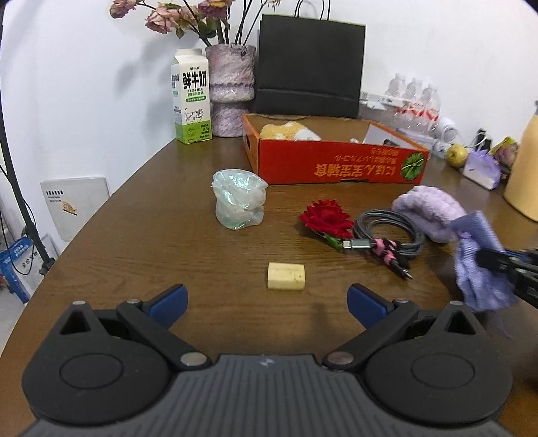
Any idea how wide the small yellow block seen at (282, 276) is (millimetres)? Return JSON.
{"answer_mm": 22}
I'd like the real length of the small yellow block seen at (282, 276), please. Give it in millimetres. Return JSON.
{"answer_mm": 31}
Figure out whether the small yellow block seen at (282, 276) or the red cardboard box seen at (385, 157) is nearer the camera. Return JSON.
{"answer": "small yellow block"}
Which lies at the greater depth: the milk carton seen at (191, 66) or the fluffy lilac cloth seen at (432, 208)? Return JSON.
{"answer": "milk carton"}
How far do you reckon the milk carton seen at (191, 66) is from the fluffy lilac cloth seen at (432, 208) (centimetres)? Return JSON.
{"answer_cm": 53.3}
